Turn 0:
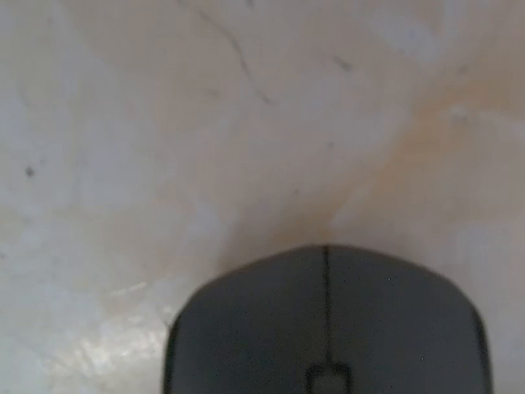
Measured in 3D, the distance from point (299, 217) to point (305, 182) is 0.6 centimetres.
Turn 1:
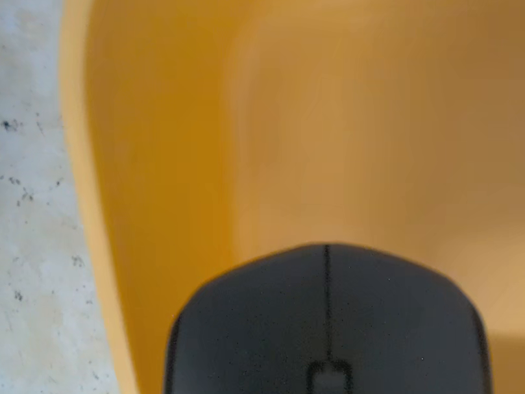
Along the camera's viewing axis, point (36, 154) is 18.8 centimetres out.
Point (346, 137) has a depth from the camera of 14.9 centimetres.
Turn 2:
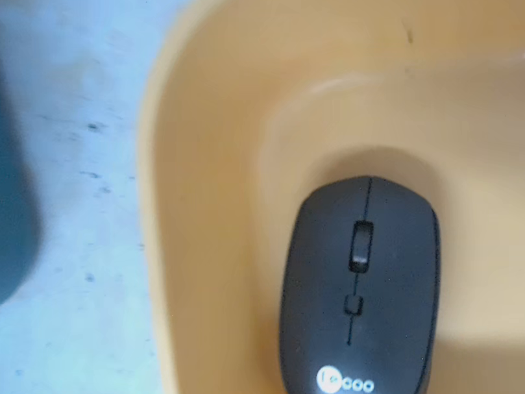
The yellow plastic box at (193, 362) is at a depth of 13.8 centimetres.
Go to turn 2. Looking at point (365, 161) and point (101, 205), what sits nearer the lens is point (365, 161).
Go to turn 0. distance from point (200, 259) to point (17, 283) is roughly 3.3 centimetres
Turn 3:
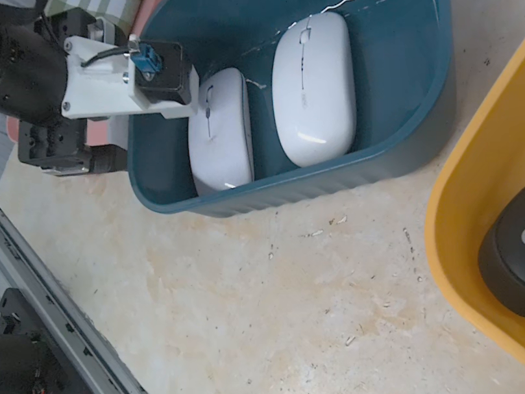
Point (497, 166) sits 21.8 centimetres from the camera.
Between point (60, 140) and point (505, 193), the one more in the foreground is point (505, 193).
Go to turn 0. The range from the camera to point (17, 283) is 8.4 centimetres.
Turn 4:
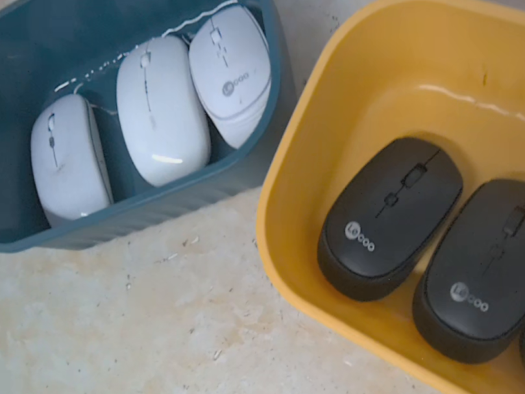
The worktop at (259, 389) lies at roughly 27.8 centimetres from the camera.
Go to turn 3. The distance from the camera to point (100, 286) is 45.2 centimetres.
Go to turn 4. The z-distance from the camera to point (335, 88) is 24.5 centimetres.
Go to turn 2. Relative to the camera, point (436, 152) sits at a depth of 15.9 centimetres.
